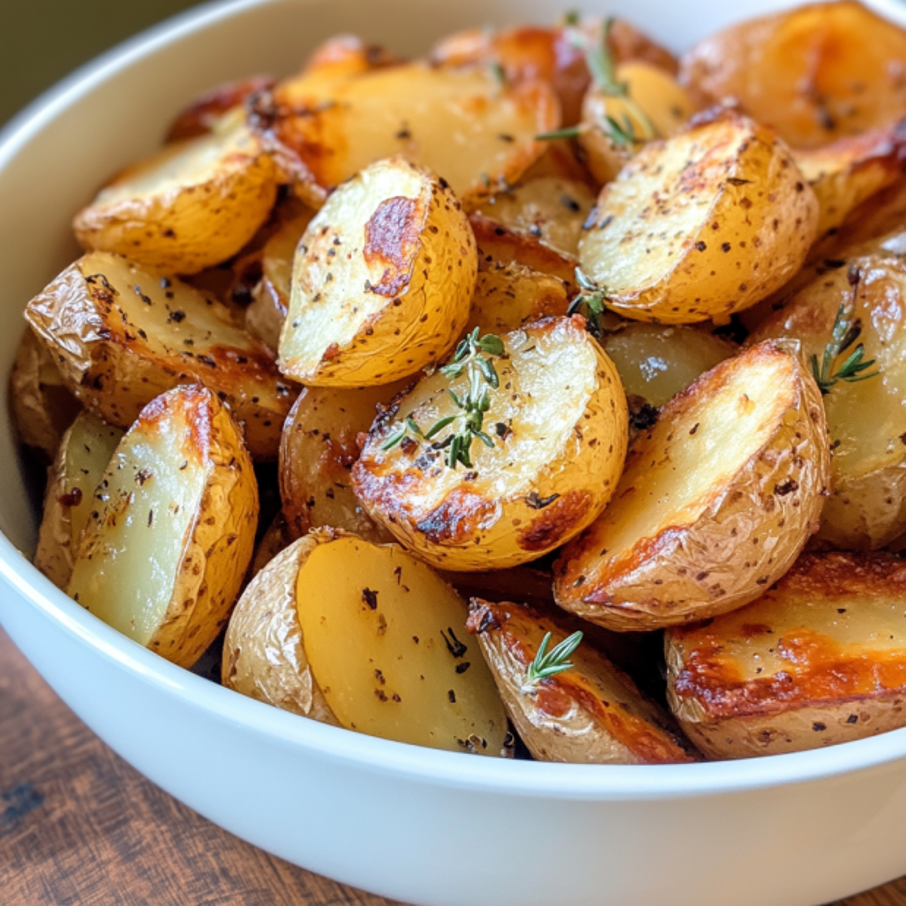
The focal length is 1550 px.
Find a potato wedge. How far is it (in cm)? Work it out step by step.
Location: (406, 125)
Opposite edges: (253, 128), (558, 125)
Size in the image = sqrt((558 - 253)**2 + (128 - 125)**2) = 305 px
Actual size ~ 6.2 cm
Distance from the camera = focal length * actual size / size in the image = 1550 * 6.2 / 305 = 31.5 cm
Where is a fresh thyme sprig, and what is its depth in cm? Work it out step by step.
Location: (842, 344)
Opposite edges: (829, 392), (856, 268)
Size in the image = sqrt((856 - 829)**2 + (392 - 268)**2) = 127 px
Actual size ~ 2.2 cm
Distance from the camera = focal length * actual size / size in the image = 1550 * 2.2 / 127 = 26.9 cm
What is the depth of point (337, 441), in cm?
27.5
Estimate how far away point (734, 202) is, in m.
0.270
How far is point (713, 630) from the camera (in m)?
0.250
